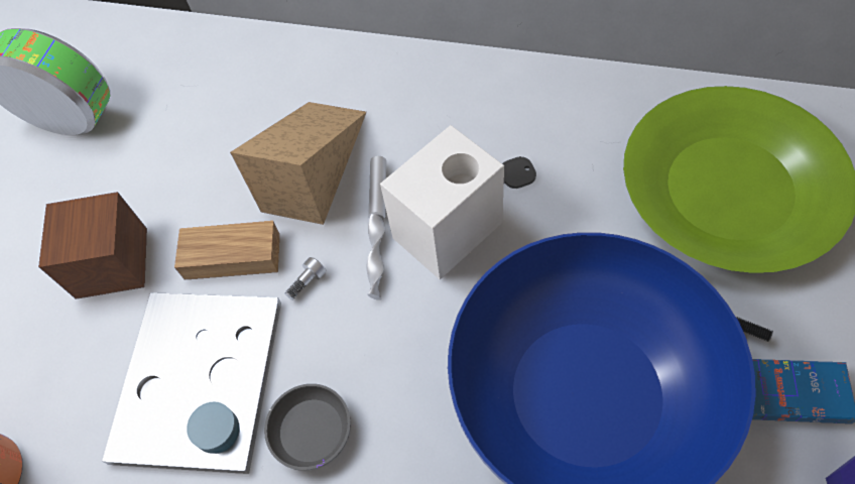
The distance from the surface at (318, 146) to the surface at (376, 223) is 6.5 centimetres.
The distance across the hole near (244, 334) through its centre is 1.2 centimetres.
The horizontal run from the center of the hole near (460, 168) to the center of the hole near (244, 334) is 16.4 centimetres.
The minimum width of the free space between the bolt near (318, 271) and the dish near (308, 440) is 6.2 centimetres.
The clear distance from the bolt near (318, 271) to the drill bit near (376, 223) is 2.7 centimetres.
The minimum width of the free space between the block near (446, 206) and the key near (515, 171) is 0.8 centimetres.
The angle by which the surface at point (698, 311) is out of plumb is 25 deg.
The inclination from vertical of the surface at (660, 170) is 62 deg.
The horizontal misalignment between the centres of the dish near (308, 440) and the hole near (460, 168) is 17.1 centimetres.
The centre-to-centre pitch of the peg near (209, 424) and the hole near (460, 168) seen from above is 20.8 centimetres.
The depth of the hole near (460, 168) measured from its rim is 2.3 centimetres.
